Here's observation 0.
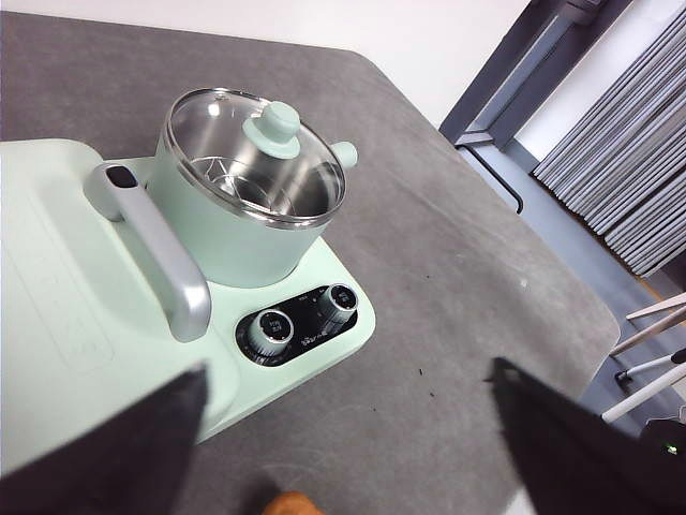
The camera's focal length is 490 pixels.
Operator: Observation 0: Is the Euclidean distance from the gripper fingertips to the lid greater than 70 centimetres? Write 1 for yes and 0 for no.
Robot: 0
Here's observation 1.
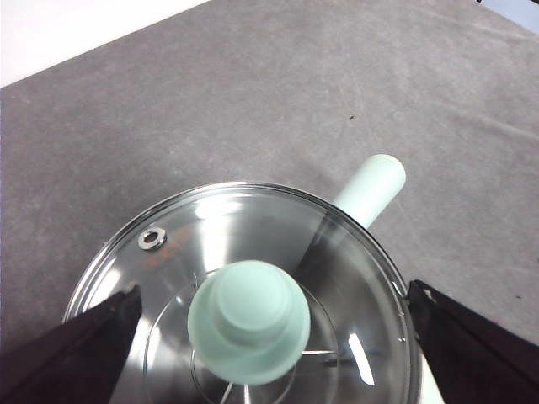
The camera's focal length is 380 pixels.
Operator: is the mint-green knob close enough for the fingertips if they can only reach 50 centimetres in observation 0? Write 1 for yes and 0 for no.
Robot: 1
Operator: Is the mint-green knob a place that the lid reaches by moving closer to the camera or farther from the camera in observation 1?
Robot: closer
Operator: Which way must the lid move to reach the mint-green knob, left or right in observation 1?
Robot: left
